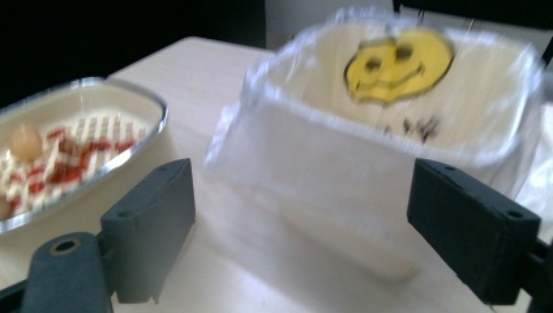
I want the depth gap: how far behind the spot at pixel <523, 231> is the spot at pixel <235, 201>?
About 24.1 centimetres.

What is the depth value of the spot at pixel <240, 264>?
Roughly 25.1 centimetres from the viewpoint.

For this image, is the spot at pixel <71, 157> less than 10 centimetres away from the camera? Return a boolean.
false

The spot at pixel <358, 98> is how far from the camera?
The spot at pixel <358, 98> sits about 31.4 centimetres away.

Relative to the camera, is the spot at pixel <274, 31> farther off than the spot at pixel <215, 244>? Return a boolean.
true

